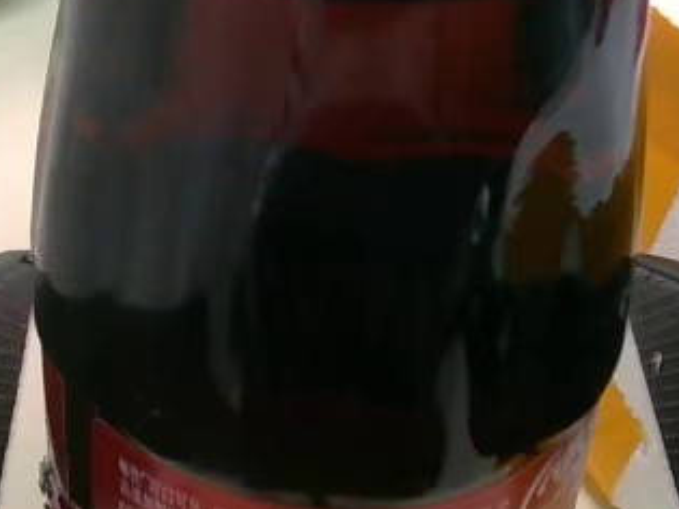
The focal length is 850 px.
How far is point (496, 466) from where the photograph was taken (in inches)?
2.80

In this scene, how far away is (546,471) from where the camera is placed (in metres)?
0.077

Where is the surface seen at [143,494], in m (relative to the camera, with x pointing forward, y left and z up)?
(0.069, 0.016, -0.020)

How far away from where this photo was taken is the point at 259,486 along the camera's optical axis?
63 mm

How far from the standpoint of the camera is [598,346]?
77mm

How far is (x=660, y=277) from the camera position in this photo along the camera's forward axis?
0.314ft

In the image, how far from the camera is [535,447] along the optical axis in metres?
0.074

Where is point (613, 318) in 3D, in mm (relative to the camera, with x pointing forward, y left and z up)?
(78, -24, -6)

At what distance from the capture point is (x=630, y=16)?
66 mm

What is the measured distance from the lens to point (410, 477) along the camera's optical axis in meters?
0.065

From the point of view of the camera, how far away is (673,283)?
0.305 feet
